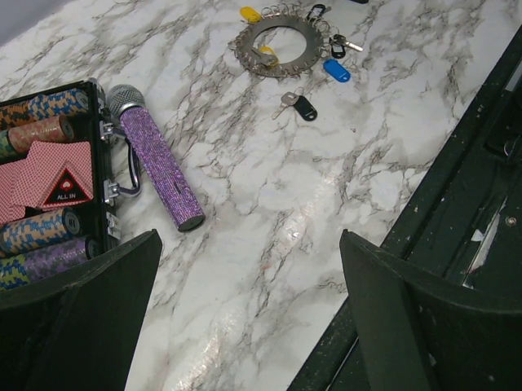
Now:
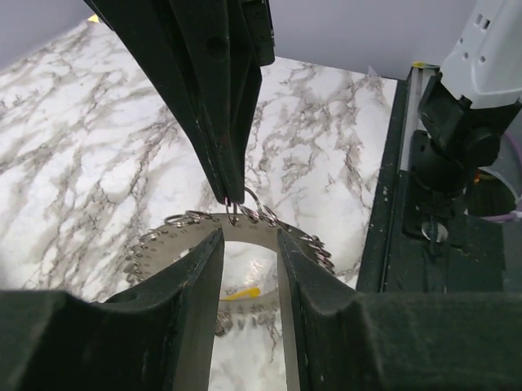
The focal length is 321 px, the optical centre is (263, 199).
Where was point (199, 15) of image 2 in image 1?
moved
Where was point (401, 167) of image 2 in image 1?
[507, 87]
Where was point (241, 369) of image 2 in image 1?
[313, 213]
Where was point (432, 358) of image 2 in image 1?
on the gripper
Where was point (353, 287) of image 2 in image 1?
[419, 179]
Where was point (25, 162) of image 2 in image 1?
[167, 31]
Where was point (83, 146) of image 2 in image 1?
[212, 23]
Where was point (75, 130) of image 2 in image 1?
[206, 8]
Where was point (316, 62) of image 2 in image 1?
out of view
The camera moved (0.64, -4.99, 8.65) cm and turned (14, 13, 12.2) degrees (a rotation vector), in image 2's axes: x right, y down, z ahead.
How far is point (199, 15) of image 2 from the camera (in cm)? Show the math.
In image 1: it moved, so can't triangulate
Estimated depth ~ 11.4 cm
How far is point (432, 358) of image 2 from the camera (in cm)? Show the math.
In image 1: it moves with the camera, so can't triangulate
Estimated depth ~ 3.0 cm
